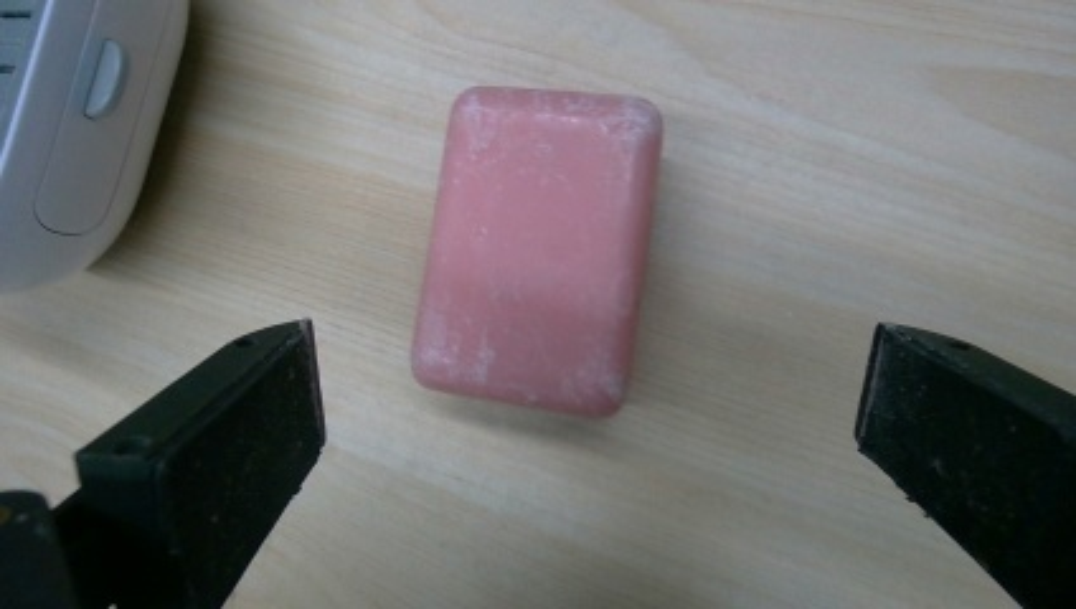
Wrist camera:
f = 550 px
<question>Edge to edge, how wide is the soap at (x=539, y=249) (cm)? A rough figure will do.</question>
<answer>5 cm</answer>
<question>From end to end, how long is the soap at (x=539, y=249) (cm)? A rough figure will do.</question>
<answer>7 cm</answer>
